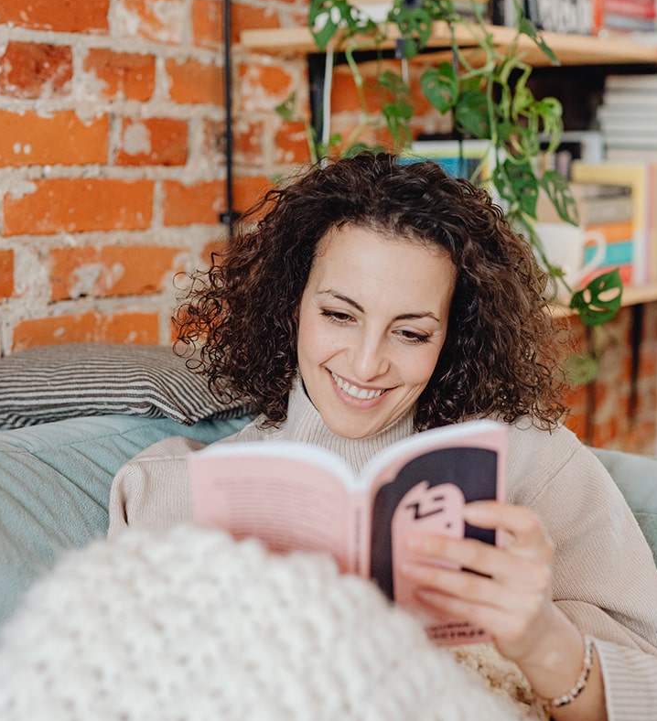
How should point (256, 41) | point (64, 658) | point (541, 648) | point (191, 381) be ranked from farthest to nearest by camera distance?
point (256, 41) > point (191, 381) > point (541, 648) > point (64, 658)

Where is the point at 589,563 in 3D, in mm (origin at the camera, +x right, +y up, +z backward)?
(261, -202, -1107)

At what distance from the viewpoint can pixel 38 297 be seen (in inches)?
61.7

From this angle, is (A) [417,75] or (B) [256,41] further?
(A) [417,75]

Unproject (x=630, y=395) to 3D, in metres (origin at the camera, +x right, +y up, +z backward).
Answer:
(0.81, -0.09, -2.97)

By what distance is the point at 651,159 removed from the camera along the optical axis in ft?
7.92

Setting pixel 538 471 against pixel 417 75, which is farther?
pixel 417 75

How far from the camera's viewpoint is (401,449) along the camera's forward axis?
2.52ft

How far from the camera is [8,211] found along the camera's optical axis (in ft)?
4.95

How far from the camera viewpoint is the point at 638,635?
1071 millimetres

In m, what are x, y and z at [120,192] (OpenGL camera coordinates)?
(-0.31, 0.25, -1.66)

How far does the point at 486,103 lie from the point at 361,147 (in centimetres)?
27

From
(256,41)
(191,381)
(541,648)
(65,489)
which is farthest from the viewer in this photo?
(256,41)

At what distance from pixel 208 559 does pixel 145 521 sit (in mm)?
447

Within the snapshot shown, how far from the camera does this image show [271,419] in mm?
1361

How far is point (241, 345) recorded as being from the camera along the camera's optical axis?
1.38 meters

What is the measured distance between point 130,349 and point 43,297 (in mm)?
195

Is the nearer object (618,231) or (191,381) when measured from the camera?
(191,381)

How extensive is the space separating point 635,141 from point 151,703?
6.69ft

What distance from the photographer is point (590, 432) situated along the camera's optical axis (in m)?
2.83

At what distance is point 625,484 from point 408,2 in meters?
0.84

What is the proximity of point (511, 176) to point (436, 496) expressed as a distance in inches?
46.7

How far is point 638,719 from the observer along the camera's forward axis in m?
0.97
